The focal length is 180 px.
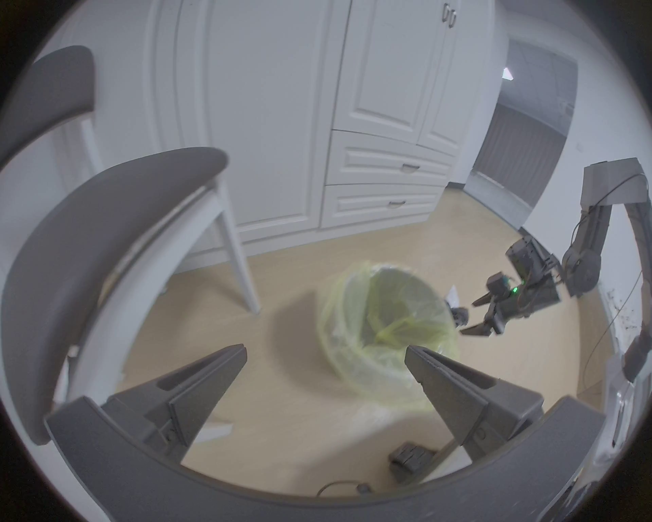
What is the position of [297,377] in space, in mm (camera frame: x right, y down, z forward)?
(-69, 290, 392)

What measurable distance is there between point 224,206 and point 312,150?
34.7cm

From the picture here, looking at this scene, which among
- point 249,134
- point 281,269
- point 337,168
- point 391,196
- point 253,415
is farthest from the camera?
point 391,196

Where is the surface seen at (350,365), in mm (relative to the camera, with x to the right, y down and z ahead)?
(38, 150, 233)

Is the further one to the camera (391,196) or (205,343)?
(391,196)

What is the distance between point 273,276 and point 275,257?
9.7 cm

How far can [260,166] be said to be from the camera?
43.9cm

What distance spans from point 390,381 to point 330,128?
0.604m

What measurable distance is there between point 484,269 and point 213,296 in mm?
1309

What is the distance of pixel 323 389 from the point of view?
37.8 centimetres

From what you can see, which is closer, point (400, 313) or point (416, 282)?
point (416, 282)

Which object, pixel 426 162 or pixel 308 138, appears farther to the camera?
pixel 426 162

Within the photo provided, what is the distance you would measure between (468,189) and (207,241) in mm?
3126

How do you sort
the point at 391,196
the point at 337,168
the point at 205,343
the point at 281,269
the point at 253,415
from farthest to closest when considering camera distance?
the point at 391,196, the point at 281,269, the point at 337,168, the point at 205,343, the point at 253,415

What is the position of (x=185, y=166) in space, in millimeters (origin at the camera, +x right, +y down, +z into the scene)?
(-145, -100, 140)

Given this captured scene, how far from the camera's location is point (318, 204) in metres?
0.615

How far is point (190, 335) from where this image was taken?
0.411 metres

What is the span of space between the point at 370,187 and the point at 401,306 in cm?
48.5

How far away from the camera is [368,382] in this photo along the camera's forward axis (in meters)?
0.226

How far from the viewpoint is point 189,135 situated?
29.5 cm

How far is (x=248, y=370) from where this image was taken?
15.17 inches

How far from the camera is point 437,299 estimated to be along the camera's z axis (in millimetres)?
318

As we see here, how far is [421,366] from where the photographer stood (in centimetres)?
7.1
